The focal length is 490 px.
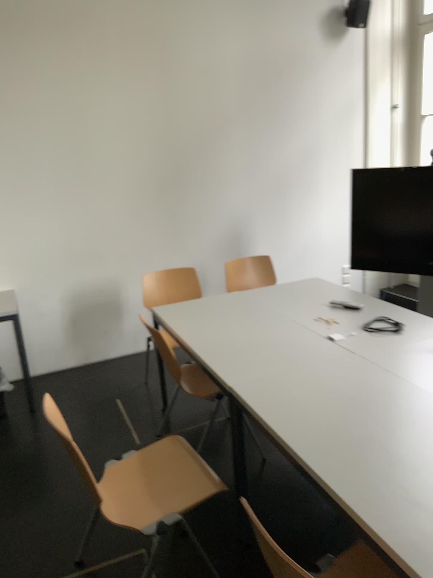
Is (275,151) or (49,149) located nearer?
(49,149)

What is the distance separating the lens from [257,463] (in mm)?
2584

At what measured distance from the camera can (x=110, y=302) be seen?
4.02m

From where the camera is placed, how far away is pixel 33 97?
136 inches

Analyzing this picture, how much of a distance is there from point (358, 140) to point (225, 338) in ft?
10.2

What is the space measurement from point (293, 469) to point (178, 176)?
2.51 m

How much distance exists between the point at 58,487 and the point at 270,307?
58.4 inches

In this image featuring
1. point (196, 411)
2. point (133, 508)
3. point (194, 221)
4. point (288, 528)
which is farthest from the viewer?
point (194, 221)

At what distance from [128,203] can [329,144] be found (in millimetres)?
1999

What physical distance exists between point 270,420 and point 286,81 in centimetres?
344

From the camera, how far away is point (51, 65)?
3.46 meters

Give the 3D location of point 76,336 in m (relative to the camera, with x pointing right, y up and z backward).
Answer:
(-1.13, -0.44, -3.96)

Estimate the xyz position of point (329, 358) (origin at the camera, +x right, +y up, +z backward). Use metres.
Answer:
(0.49, -0.33, -2.08)

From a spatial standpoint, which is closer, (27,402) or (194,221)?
(27,402)

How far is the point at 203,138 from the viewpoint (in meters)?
4.05

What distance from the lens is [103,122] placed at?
145 inches

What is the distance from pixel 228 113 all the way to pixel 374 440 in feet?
10.7

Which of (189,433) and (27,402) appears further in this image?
(27,402)

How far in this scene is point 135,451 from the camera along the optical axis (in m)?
2.03

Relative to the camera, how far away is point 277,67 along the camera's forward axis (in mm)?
4180

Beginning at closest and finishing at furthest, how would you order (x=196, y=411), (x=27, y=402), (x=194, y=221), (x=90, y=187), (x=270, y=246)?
(x=196, y=411) → (x=27, y=402) → (x=90, y=187) → (x=194, y=221) → (x=270, y=246)

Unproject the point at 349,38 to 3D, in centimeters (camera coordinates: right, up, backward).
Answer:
(121, 220, -438)

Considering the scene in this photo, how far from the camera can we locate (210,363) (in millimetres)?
2119
